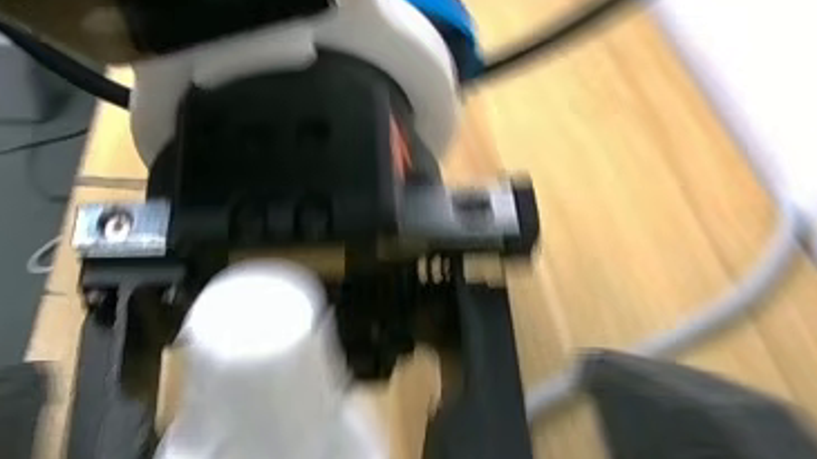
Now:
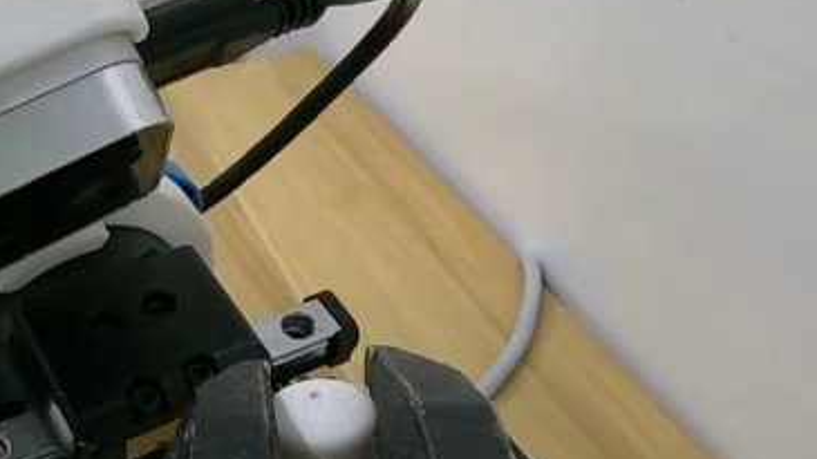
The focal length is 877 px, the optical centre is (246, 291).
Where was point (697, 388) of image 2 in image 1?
out of view
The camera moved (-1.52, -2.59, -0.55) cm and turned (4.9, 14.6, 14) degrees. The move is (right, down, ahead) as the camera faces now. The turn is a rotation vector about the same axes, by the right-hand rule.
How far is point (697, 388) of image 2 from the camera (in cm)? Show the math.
Match in image 1: out of view, so can't triangulate
Estimated depth ≈ 29.2 cm
